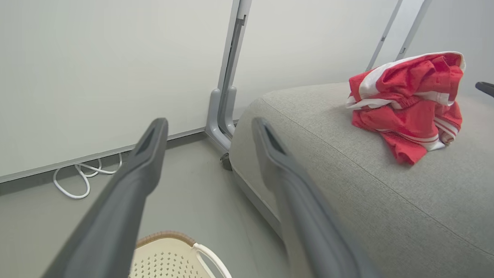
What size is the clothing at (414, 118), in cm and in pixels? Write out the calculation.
True size ≈ 16.8 cm
Edge pixels: (398, 60), (425, 153)
Apparent size = √((425 - 398)² + (153 - 60)²) = 97 px
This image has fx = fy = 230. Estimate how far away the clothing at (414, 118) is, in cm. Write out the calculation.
Distance from the camera = focal length × true size / apparent size = 230 × 16.8 / 97 = 39.8 cm
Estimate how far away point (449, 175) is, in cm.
35.1
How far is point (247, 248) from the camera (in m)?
0.568
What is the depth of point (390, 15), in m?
1.226
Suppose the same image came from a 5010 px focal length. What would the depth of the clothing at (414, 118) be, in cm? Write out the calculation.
Distance from the camera = focal length × true size / apparent size = 5010 × 16.8 / 97 = 867.7 cm
